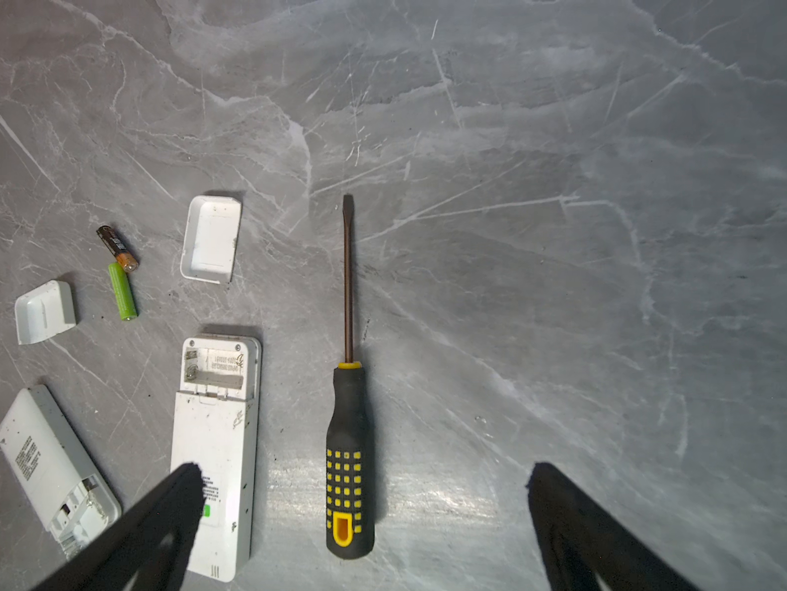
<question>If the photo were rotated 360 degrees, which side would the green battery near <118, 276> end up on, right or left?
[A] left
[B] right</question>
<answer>[A] left</answer>
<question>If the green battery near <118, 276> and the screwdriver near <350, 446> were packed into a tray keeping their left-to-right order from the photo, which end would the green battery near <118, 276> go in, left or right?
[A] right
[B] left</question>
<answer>[B] left</answer>
